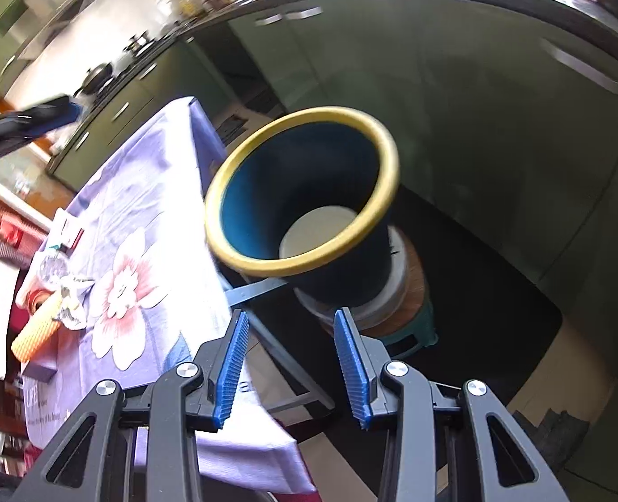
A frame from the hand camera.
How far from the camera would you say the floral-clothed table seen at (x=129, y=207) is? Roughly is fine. It's 34 centimetres away.
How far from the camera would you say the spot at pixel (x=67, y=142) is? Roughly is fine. It's 124 centimetres away.
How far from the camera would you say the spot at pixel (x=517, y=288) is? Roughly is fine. It's 67 centimetres away.
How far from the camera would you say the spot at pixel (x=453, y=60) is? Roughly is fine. It's 34 centimetres away.
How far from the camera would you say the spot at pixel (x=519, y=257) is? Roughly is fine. It's 61 centimetres away.
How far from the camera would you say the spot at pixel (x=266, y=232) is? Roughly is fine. It's 41 centimetres away.
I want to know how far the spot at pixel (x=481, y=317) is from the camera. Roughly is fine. Somewhere near 69 centimetres.
